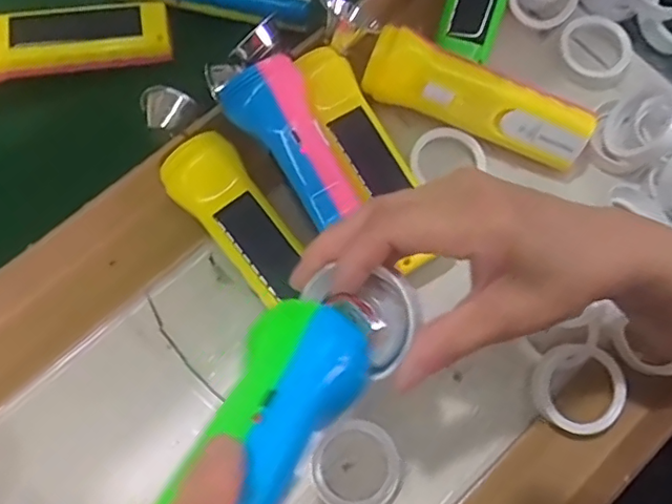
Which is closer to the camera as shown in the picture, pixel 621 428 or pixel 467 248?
pixel 467 248

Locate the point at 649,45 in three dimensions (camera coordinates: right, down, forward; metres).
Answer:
(0.225, -0.148, 0.436)

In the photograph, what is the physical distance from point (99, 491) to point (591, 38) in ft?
1.45

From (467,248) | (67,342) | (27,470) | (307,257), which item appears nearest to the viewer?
(467,248)

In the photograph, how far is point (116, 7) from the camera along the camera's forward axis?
44.4 cm

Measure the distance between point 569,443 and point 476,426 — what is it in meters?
0.06

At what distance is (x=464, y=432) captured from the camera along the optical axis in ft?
1.26

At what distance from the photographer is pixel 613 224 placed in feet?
0.88

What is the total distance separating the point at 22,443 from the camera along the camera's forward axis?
1.230 ft

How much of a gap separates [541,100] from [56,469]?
38.3cm

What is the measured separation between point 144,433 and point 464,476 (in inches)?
7.99

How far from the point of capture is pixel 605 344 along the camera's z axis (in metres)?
0.39

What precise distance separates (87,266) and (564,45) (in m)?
0.35

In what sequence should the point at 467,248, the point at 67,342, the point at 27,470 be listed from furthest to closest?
the point at 67,342 > the point at 27,470 > the point at 467,248

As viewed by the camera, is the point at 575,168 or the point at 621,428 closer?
the point at 621,428

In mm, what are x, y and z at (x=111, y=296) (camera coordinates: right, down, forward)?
(-152, 30, 411)

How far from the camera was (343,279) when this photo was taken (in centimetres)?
24.7

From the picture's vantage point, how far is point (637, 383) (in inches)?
15.09

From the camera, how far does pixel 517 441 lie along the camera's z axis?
0.38 meters

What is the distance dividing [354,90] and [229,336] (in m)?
0.18

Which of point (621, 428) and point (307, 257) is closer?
point (307, 257)

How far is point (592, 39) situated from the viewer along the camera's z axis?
0.43m

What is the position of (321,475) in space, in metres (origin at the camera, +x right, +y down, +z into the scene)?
(-0.009, 0.136, 0.369)
